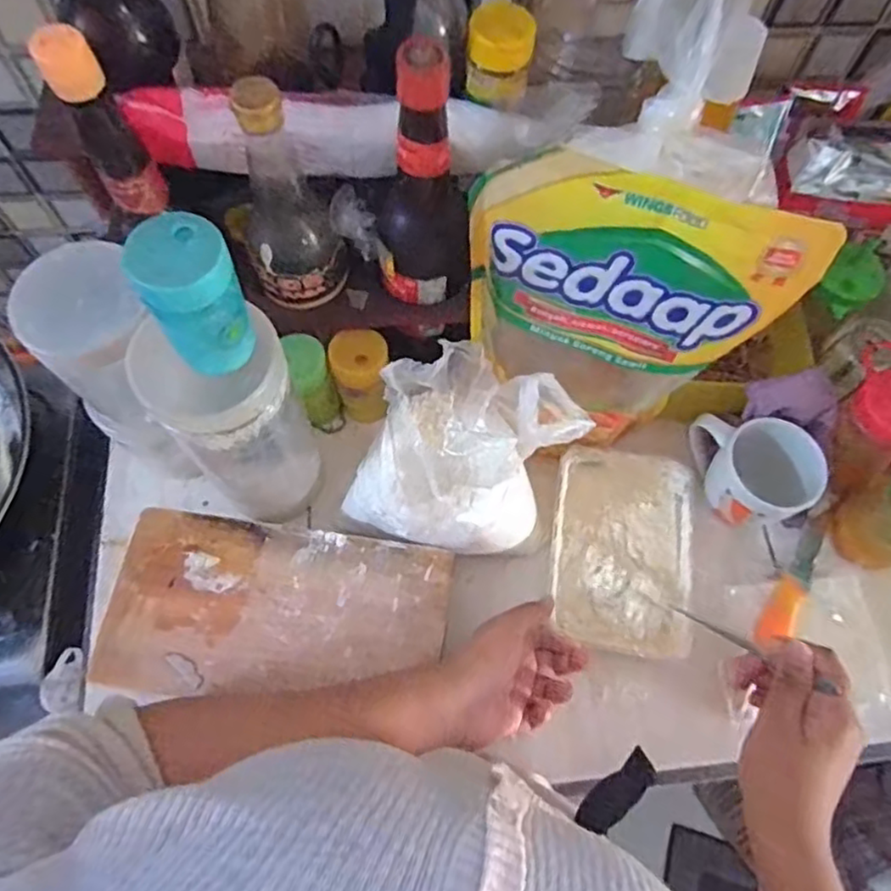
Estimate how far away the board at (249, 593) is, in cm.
49.6
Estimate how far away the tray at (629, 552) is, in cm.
56.3
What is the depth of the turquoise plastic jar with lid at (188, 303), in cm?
35.6
